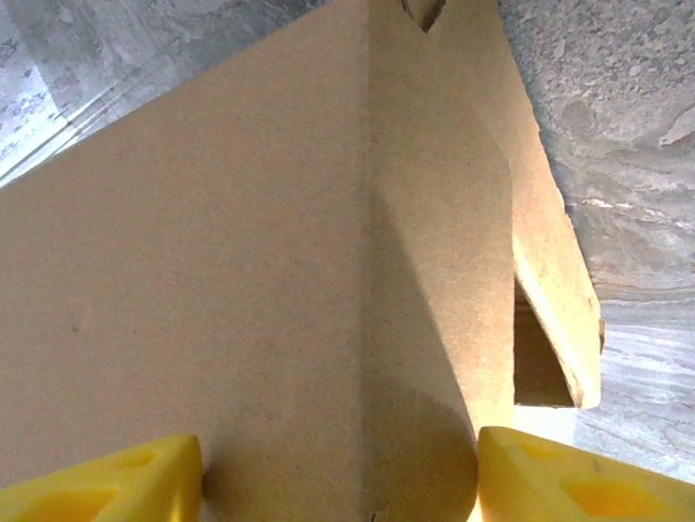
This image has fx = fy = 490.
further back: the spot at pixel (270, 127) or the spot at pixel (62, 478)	the spot at pixel (270, 127)
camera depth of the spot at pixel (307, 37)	99 millimetres
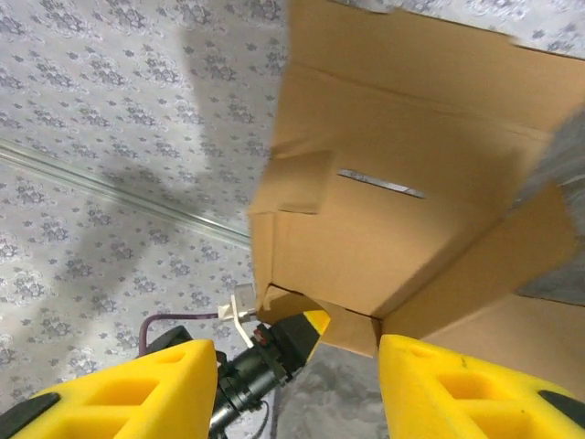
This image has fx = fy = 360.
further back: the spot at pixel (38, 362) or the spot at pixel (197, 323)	the spot at pixel (197, 323)
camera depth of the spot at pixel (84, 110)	594 millimetres
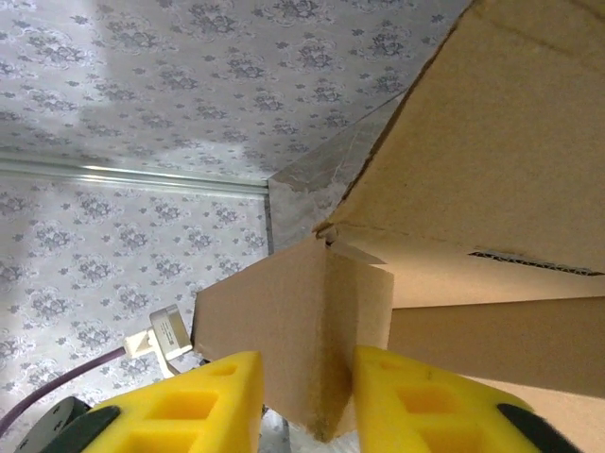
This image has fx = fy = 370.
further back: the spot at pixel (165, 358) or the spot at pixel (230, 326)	the spot at pixel (165, 358)
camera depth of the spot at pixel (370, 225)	91 millimetres
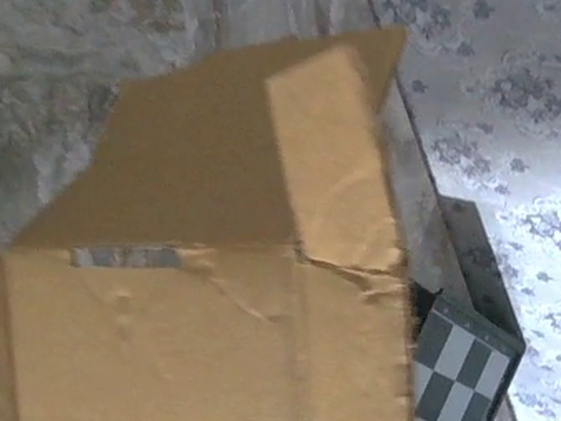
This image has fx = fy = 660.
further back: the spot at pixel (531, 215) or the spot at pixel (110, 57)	the spot at pixel (531, 215)
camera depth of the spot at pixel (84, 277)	243 millimetres
